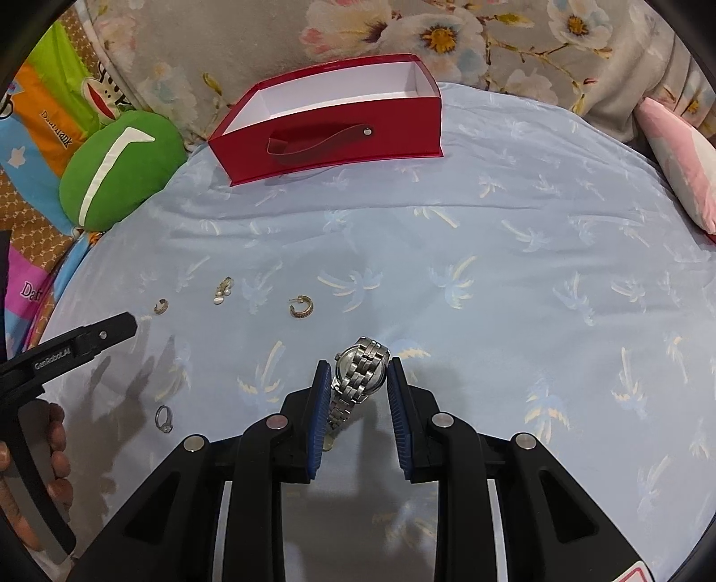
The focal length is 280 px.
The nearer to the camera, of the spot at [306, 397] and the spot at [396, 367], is the spot at [306, 397].
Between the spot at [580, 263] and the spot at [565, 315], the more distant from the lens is the spot at [580, 263].
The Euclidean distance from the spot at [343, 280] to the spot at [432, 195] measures 142 mm.
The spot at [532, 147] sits 329 mm from the camera.
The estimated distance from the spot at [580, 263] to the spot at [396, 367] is 210 mm.
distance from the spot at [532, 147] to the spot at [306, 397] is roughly 470 mm
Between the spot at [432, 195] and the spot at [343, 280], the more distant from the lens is the spot at [432, 195].
